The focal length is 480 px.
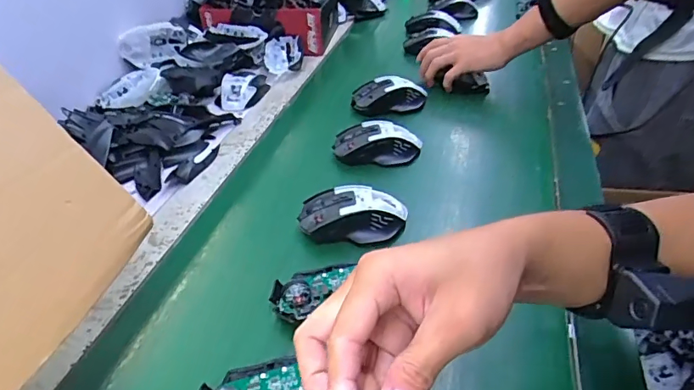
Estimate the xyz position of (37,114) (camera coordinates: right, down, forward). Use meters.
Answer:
(-0.224, -0.058, 0.349)

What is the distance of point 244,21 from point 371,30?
0.29 m

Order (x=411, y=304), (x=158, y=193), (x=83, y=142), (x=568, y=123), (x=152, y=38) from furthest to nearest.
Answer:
(x=152, y=38)
(x=568, y=123)
(x=83, y=142)
(x=158, y=193)
(x=411, y=304)

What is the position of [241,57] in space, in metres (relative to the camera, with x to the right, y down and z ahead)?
(-0.193, -0.252, 0.879)

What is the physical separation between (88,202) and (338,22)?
84.1 centimetres

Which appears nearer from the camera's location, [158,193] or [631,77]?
[158,193]

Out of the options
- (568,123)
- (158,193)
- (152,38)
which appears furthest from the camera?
(152,38)

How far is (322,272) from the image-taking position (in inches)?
18.88

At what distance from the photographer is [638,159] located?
0.78 meters

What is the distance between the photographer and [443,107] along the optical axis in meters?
0.76

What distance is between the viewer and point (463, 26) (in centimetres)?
108.3

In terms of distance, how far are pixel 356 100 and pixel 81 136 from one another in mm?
395

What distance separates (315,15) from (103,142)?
44.9cm

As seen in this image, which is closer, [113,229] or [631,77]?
[113,229]

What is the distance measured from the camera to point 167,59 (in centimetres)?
86.1

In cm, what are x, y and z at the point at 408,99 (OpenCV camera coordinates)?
(9.3, -14.4, 72.4)

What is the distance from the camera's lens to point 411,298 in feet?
0.85

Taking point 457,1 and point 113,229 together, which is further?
point 457,1

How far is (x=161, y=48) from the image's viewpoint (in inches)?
33.86

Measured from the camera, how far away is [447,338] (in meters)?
0.24

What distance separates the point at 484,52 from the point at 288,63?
1.153 ft

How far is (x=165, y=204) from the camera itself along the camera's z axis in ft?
1.91

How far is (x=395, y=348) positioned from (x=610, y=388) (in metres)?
0.20
